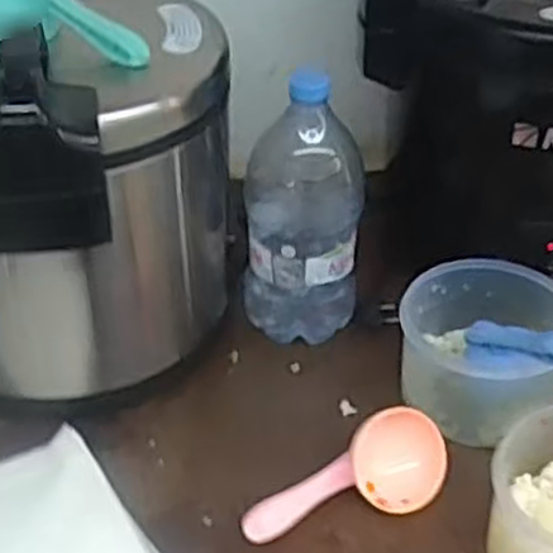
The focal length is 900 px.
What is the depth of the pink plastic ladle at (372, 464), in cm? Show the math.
Edges: (256, 544), (426, 414)
Real span ≈ 20.0 cm
Span in the image = √((426 − 256)² + (544 − 414)²) = 214 px
Distance from the camera = focal length × real span ÷ span in the image = 900 × 20.0 ÷ 214 = 84.1 cm
